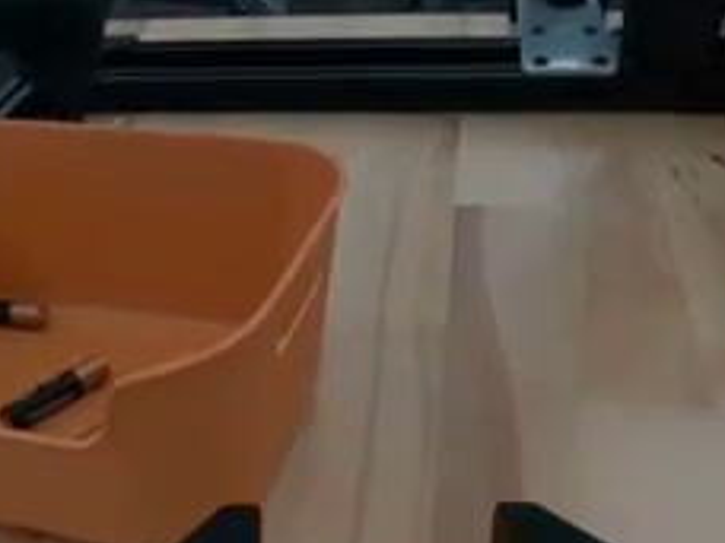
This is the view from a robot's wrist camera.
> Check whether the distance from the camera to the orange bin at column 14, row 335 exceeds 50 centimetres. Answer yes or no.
no
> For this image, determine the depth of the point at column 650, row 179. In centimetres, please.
51.1 centimetres
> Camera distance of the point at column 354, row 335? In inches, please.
15.7 inches
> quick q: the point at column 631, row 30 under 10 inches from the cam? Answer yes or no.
no
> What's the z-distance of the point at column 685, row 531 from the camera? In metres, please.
0.303 metres
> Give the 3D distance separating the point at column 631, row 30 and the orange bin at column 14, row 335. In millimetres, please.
371 millimetres
